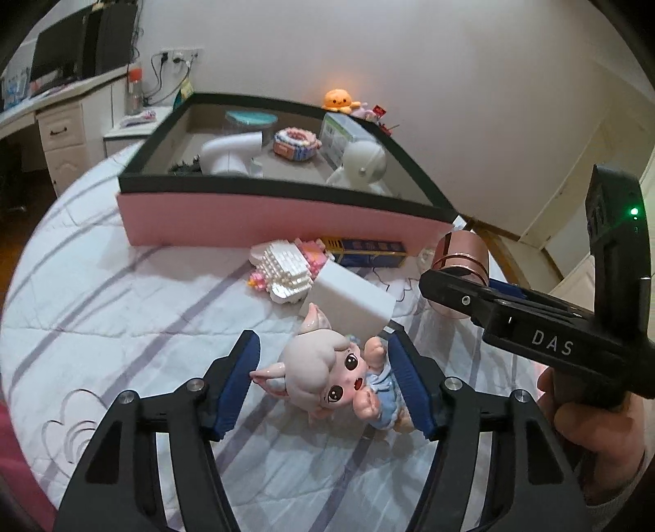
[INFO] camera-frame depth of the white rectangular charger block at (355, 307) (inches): 6
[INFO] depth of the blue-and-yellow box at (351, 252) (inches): 8
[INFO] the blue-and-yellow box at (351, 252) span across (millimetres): 22
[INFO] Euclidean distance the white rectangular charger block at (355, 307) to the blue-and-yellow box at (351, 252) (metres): 0.06
